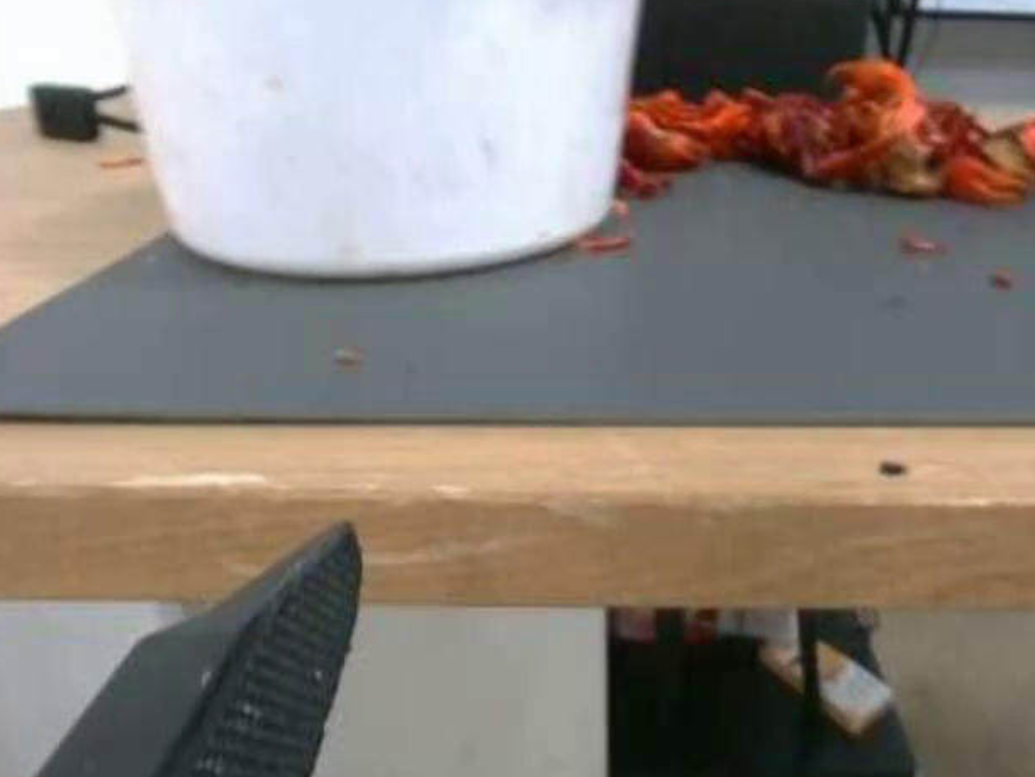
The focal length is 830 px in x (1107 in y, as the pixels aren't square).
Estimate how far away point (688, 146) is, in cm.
47.0
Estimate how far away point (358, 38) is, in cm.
25.3
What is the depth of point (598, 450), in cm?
19.2
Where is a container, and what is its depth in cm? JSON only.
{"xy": [384, 95], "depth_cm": 26.2}
